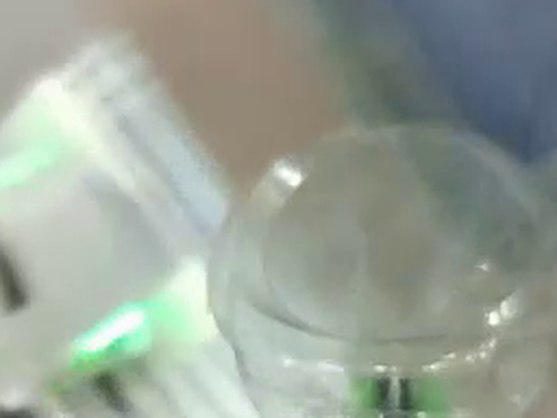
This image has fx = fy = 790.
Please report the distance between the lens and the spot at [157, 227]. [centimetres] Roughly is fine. about 62 centimetres
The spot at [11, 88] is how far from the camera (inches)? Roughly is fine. about 47 inches
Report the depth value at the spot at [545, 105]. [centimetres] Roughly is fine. about 40 centimetres
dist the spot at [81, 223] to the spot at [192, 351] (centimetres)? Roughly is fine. about 14 centimetres
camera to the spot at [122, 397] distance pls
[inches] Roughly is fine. about 25 inches
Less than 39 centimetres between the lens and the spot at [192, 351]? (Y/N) N
